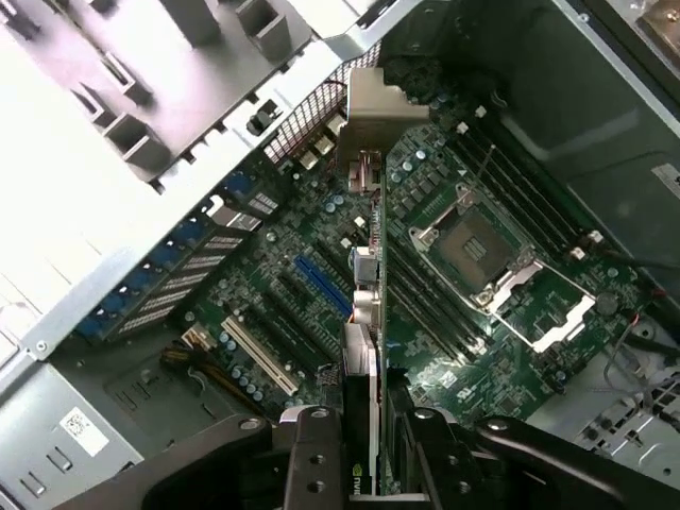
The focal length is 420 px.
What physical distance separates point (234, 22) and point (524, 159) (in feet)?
0.940

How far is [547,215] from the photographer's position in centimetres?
36.2

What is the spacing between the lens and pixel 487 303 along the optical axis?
36.1 centimetres

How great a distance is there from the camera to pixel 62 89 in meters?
0.375

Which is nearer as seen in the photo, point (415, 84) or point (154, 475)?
point (154, 475)

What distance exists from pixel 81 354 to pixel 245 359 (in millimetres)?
142

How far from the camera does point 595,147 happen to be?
0.291 m

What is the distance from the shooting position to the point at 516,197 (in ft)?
1.186

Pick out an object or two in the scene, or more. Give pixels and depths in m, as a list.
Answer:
- motherboard (320, 320): 0.367 m
- gpu (361, 367): 0.143 m

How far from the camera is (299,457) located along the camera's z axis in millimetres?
84

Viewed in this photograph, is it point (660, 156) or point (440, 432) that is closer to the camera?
point (440, 432)

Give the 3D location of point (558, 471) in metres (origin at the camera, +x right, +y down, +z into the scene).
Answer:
(0.045, 0.043, 0.084)

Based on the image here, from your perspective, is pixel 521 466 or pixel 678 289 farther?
pixel 678 289

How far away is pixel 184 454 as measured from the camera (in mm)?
87

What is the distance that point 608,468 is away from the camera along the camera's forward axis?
0.082 m

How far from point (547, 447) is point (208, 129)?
370mm

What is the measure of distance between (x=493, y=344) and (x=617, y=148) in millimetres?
181

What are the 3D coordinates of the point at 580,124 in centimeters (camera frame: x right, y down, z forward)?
(16.7, -9.3, 28.6)
